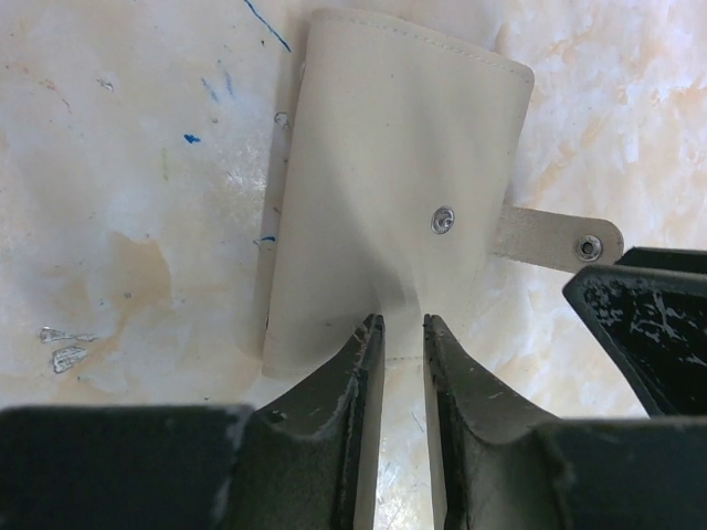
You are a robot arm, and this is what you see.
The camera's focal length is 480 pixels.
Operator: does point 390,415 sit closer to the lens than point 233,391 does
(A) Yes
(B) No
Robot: B
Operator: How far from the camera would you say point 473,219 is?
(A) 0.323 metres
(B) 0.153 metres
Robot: B
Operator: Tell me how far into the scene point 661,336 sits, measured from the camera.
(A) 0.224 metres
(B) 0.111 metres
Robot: B
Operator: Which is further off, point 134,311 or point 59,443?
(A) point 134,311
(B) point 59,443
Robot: A
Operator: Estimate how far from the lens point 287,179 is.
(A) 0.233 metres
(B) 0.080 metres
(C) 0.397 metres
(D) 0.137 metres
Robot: D
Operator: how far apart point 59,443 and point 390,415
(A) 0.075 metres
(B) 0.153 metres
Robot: B
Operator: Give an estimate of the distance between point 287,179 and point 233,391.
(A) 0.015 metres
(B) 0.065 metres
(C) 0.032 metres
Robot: B
